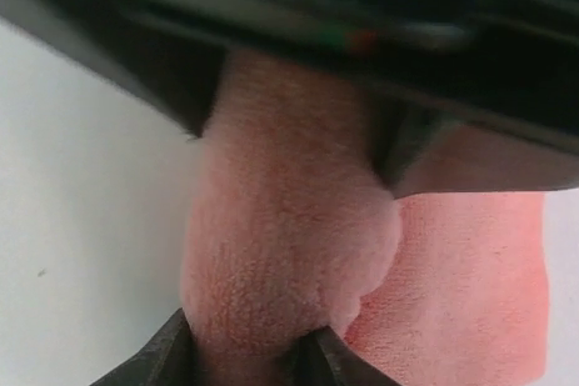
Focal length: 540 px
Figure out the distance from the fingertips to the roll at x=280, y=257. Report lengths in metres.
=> 0.039 metres
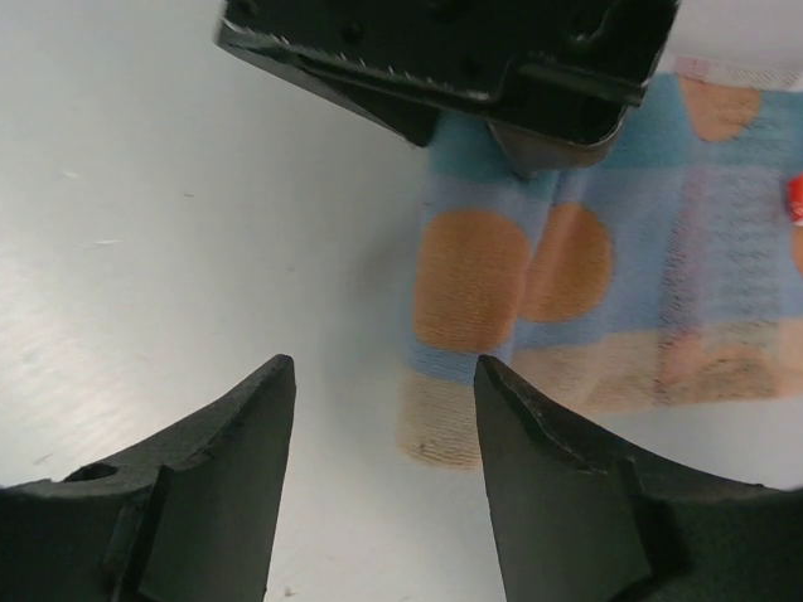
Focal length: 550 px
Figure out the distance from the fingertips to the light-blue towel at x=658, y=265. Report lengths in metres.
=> 0.114 metres
